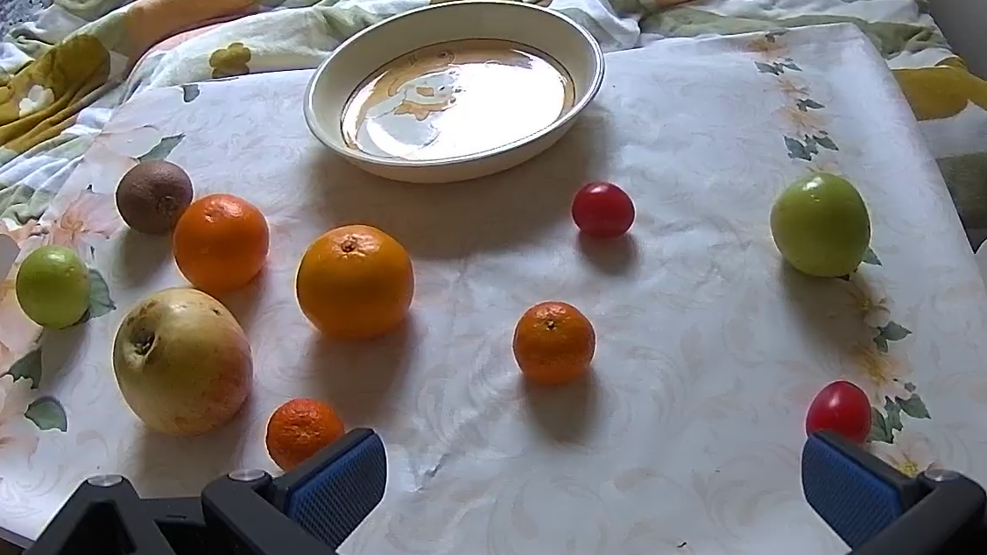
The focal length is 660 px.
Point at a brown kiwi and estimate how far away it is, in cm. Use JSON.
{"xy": [153, 196], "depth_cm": 33.5}
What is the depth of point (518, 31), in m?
0.465
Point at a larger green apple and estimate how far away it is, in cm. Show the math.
Location: (819, 222)
Edge pixels: (820, 172), (820, 277)
Apparent span = 277 - 172 = 105 px
True span ~ 5.3 cm
Distance from the camera = focal length * true span / apparent span = 660 * 5.3 / 105 = 33.3 cm
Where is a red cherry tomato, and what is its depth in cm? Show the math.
Location: (602, 209)
Edge pixels: (571, 211), (635, 211)
Apparent span = 635 - 571 = 64 px
True span ~ 3.4 cm
Distance from the camera = focal length * true span / apparent span = 660 * 3.4 / 64 = 35.1 cm
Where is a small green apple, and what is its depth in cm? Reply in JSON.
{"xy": [52, 286], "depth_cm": 28.8}
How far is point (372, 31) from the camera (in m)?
0.442
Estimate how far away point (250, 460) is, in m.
0.269
